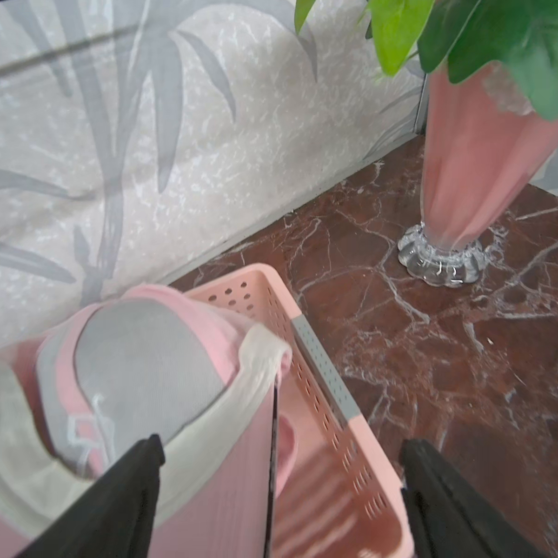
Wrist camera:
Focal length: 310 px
Q: quick check: the pink basket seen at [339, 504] left or right of the tool tip
Answer in JSON.
A: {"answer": "right"}
Q: what's the forward distance to the pink basket from the fingertips along the gripper's axis
[centimeters] Answer in JSON.
A: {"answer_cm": 7.1}
Q: Homework: in the wrist camera image, how far above or below the gripper axis is the pink basket, in centimeters? Answer in JSON. Positive means up.
A: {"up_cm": -15.3}
